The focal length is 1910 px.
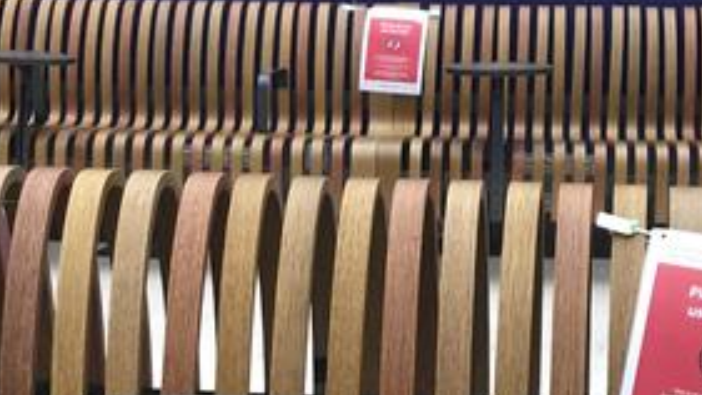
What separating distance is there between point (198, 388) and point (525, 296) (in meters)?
0.48

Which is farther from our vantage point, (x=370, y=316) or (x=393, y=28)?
(x=393, y=28)

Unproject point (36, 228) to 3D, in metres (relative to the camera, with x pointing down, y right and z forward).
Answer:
(0.04, -0.44, 2.66)

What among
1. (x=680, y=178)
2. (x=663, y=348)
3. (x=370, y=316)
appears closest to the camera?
(x=663, y=348)

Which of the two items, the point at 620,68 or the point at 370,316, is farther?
the point at 620,68

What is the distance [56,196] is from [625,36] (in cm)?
513

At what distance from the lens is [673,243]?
244 centimetres

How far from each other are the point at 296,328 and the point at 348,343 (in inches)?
2.9

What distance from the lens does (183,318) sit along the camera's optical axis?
2.64 m

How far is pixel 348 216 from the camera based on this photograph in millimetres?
2648

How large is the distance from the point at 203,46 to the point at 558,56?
1.44 metres

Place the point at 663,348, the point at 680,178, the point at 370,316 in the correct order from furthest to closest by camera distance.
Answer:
the point at 680,178 > the point at 370,316 > the point at 663,348

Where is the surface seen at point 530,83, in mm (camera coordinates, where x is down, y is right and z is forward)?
(-442, 698, 7438)

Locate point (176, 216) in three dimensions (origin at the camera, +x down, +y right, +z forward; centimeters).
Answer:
(3, -26, 279)

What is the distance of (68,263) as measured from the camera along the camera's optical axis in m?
2.67

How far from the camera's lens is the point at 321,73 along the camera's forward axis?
25.0ft

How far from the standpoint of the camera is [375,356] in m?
2.86

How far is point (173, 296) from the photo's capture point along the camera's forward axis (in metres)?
2.65

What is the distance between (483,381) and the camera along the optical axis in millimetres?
2782

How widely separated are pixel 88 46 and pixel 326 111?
102 cm

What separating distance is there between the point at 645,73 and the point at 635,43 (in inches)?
5.7

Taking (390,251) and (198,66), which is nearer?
(390,251)

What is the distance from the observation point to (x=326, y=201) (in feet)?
9.00
